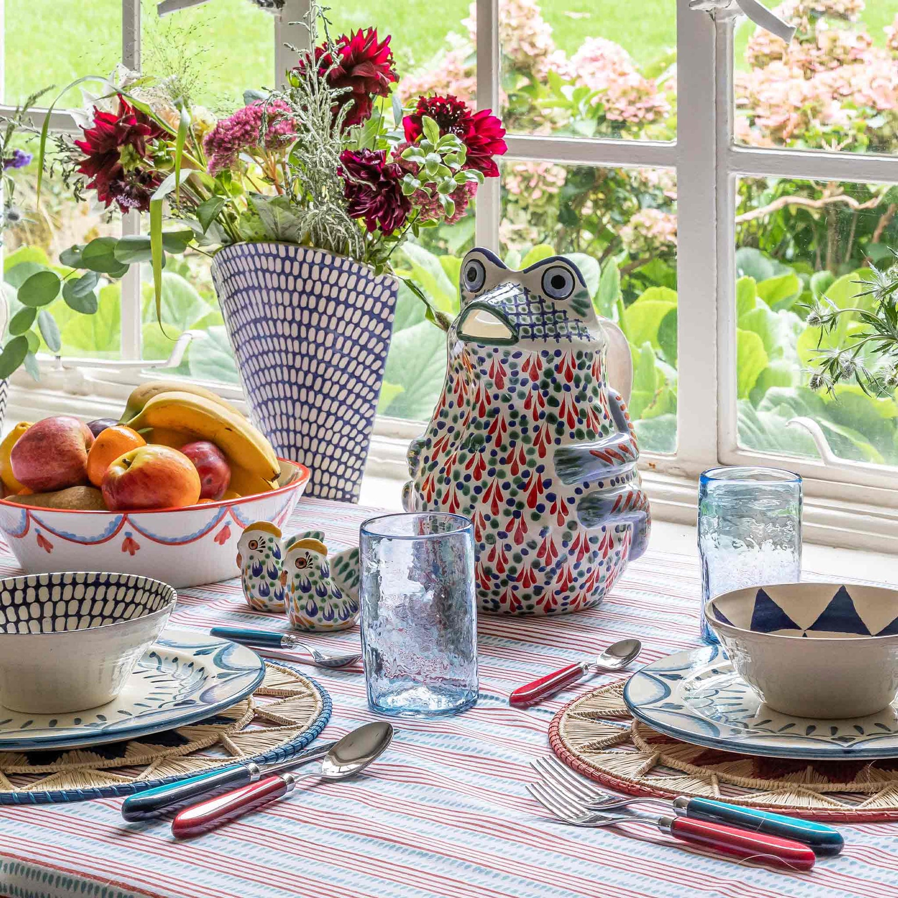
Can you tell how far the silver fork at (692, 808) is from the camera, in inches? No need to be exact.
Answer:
46 in
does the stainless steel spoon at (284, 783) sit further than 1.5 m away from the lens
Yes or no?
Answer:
no
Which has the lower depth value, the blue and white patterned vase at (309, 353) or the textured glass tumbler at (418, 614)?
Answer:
the textured glass tumbler
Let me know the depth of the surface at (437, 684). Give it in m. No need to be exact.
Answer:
1.37 m
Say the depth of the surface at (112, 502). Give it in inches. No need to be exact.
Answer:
65 in
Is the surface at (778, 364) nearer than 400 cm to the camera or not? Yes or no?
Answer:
yes
